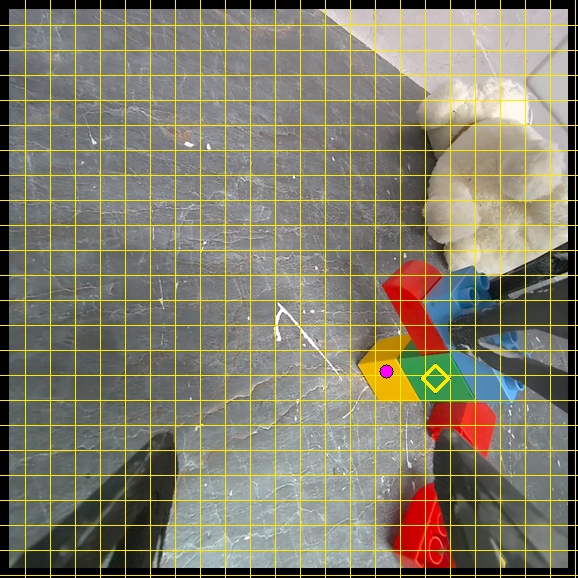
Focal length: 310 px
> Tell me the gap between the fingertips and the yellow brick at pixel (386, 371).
138 millimeters.
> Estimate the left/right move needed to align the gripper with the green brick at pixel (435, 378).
Right by 79 millimeters.
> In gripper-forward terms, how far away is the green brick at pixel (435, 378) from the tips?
81 millimeters.
